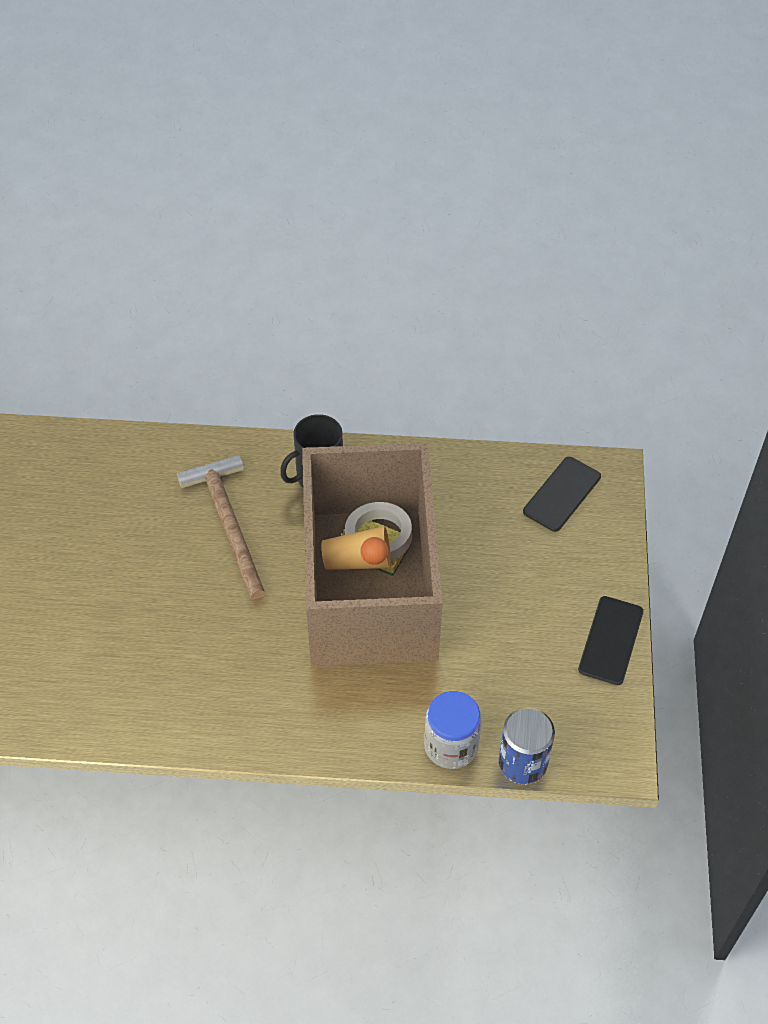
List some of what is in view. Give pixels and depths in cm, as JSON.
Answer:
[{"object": "hammer", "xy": [227, 515], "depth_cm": 236.2}, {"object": "cup", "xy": [350, 549], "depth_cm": 222.1}]

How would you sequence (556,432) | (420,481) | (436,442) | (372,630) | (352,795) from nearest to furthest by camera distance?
(372,630) → (420,481) → (436,442) → (352,795) → (556,432)

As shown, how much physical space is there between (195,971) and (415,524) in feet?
3.069

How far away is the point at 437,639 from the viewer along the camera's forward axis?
7.150 feet

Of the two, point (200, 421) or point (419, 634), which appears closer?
point (419, 634)

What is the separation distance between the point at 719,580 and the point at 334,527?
84.0 cm

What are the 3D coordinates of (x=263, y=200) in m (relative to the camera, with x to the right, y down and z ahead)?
(-0.320, -0.827, 3.784)

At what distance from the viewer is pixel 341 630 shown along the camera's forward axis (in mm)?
2142

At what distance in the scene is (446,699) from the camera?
2.075m

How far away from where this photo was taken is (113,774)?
282.6 cm

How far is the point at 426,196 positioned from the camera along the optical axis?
3.794m

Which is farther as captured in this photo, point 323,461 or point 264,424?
point 264,424

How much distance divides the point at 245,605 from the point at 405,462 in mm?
345

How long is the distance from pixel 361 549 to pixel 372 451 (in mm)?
171

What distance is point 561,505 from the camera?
7.861ft

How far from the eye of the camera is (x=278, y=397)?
3390mm

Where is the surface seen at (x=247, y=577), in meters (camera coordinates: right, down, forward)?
(-0.220, 0.105, 2.293)

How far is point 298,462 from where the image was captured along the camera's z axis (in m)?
2.378
